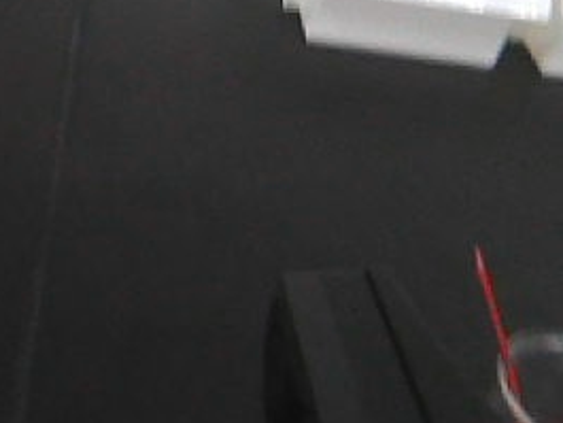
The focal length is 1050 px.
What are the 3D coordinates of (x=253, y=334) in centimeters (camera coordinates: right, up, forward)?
(-1.3, -5.4, 47.5)

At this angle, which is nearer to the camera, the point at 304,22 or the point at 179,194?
the point at 179,194

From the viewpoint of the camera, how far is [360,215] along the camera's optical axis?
1.849 feet

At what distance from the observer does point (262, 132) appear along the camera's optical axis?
23.68 inches

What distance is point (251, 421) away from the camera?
0.437 metres

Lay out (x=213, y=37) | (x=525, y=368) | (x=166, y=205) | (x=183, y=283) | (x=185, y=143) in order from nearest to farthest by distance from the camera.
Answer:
1. (x=525, y=368)
2. (x=183, y=283)
3. (x=166, y=205)
4. (x=185, y=143)
5. (x=213, y=37)

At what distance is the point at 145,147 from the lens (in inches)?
22.15

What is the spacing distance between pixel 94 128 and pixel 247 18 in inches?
7.24

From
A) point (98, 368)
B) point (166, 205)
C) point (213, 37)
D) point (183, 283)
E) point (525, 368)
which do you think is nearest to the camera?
point (525, 368)

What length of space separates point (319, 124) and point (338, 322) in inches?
20.45

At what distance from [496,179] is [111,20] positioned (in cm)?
25.4

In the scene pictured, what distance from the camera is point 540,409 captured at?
40.5 cm

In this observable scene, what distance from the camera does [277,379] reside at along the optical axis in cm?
11.4

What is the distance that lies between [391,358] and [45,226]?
0.409m

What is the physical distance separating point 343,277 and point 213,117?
491mm

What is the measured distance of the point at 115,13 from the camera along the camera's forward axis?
67.1 cm

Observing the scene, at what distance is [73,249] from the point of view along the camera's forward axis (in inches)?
19.15

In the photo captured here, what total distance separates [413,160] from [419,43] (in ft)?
0.407

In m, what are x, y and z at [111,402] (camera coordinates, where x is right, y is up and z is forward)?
(-0.068, -0.076, 0.425)

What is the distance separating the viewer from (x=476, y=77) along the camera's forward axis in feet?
2.342

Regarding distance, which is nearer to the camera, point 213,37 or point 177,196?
point 177,196

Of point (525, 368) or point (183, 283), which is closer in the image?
point (525, 368)

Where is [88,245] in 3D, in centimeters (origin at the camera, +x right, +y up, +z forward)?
(-9.0, -1.7, 49.2)
